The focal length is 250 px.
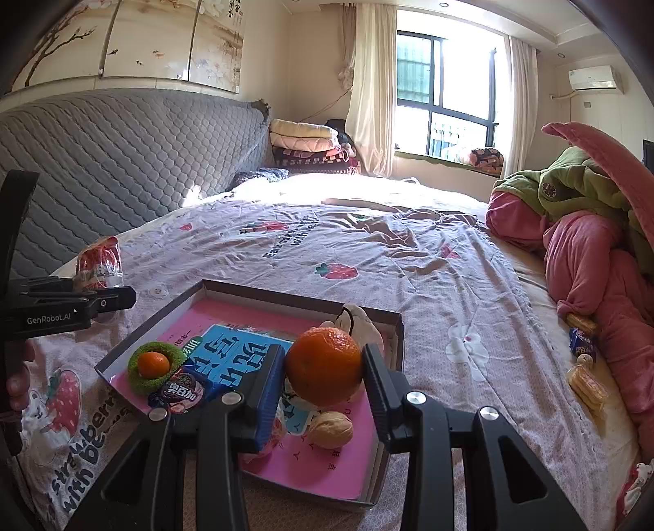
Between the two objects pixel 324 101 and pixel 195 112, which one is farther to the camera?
pixel 324 101

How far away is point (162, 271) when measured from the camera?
419 mm

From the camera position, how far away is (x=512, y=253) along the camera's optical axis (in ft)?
1.943

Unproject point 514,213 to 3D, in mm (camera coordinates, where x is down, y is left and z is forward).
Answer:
(-245, -639, 639)

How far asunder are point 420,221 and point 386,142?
2.013 meters

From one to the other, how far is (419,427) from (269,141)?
79.27 inches

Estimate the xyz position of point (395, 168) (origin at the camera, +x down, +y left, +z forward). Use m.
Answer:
(-1.303, -0.789, 2.491)

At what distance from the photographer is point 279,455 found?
16.8cm

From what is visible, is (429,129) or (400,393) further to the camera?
(429,129)

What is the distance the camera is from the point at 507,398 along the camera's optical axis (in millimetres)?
209

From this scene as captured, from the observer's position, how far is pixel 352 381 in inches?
4.17

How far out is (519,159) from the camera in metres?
1.868

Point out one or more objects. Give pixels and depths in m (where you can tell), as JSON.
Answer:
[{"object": "green ring", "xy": [137, 384]}, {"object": "walnut", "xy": [330, 429], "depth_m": 0.166}, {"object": "blue book", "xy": [232, 347], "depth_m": 0.282}]

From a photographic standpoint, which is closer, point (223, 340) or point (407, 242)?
point (223, 340)

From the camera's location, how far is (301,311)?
0.337 metres

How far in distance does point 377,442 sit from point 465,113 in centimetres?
384.7

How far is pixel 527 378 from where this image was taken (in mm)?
225

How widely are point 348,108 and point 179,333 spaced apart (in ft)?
9.084
